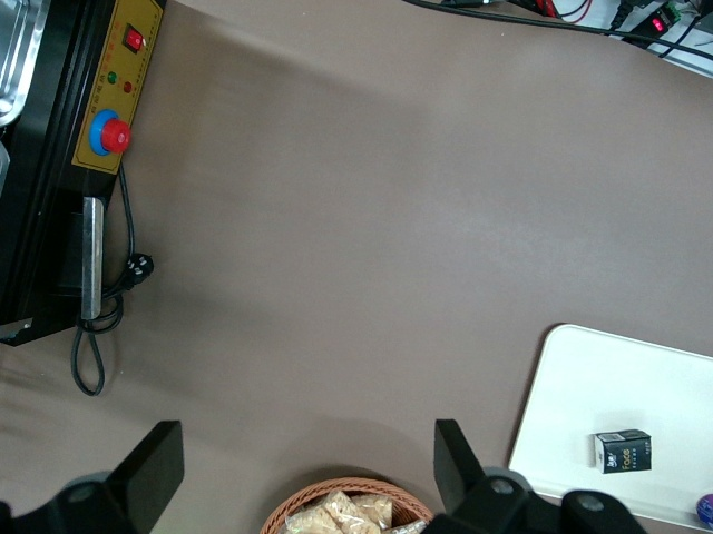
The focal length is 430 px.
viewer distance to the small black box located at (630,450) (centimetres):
59.8
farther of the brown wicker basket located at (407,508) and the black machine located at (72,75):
brown wicker basket
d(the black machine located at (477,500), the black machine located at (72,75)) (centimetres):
52.3
